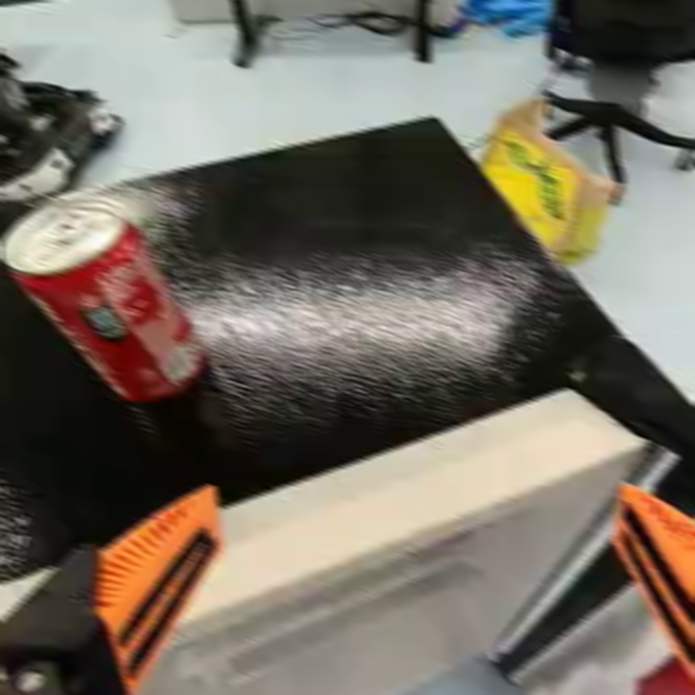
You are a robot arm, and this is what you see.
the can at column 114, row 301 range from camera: 24.0 centimetres.
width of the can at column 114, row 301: 5.3 centimetres.
